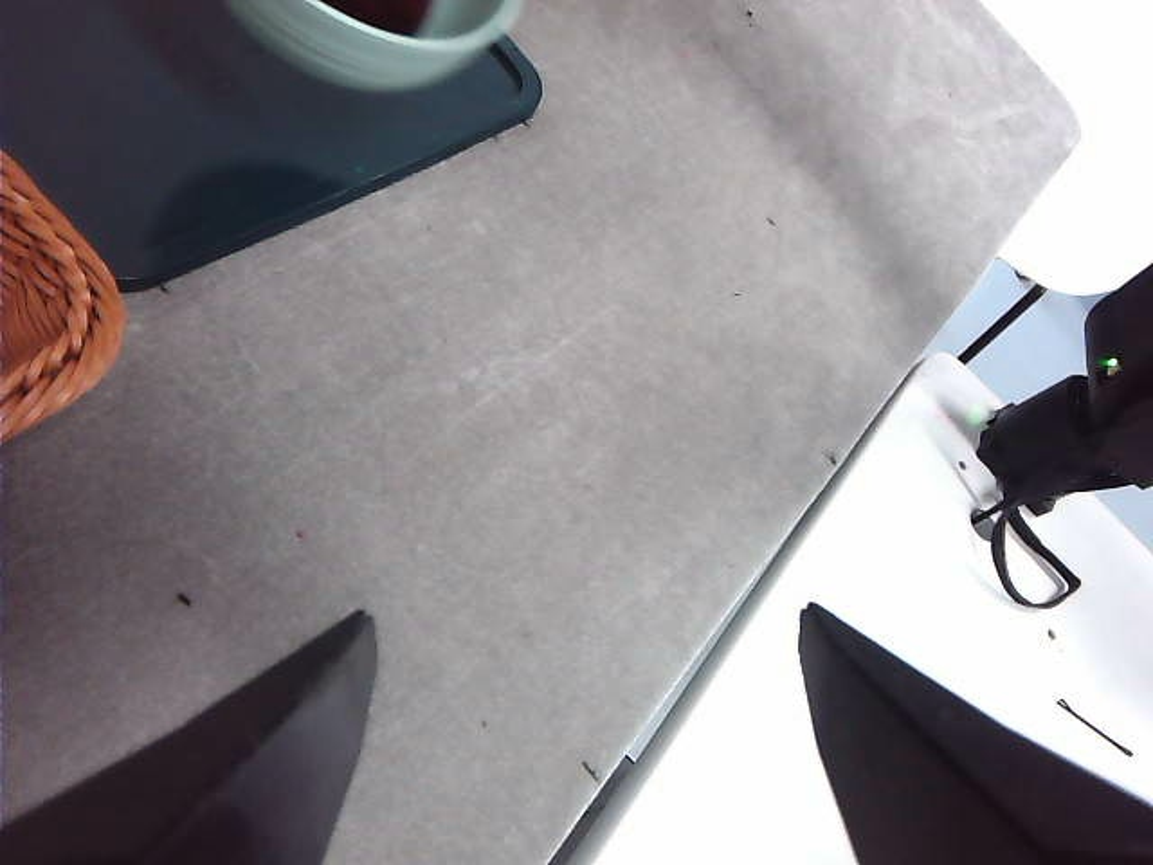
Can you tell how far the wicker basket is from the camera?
about 24 centimetres

